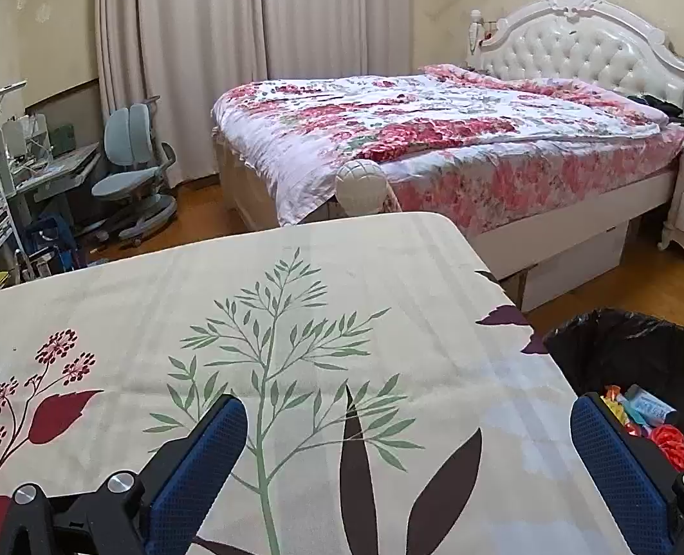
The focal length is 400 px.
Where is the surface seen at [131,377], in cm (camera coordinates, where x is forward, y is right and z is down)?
(28.0, -17.2, 7.6)

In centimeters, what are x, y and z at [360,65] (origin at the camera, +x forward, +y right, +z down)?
(287.7, 9.2, -169.7)

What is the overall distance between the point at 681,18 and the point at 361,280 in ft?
7.66

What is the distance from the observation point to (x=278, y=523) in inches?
6.92

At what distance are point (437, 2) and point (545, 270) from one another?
2.85 meters

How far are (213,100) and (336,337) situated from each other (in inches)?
109.04

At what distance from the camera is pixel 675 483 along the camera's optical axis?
4.8cm

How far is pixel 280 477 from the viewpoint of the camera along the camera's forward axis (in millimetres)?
200

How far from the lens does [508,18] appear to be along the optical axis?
86.11 inches

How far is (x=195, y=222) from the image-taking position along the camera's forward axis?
2285 millimetres

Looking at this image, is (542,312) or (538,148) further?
(542,312)

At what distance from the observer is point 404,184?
28.59 inches

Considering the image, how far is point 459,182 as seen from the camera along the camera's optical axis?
2.562 feet

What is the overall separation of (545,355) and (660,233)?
1.91m

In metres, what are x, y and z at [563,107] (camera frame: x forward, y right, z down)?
(1.250, 0.822, -0.668)

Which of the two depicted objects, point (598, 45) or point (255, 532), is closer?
point (255, 532)

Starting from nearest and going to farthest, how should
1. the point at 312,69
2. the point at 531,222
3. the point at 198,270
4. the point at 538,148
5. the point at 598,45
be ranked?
the point at 198,270 < the point at 538,148 < the point at 531,222 < the point at 598,45 < the point at 312,69

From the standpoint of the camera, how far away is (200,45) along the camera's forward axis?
7.572 feet

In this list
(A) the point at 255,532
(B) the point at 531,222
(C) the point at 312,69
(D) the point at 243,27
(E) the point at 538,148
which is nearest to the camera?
(A) the point at 255,532

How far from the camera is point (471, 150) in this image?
0.80 metres

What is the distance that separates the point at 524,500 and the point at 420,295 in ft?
0.64

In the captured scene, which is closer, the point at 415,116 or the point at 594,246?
the point at 415,116

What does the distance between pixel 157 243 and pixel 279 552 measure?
7.289ft
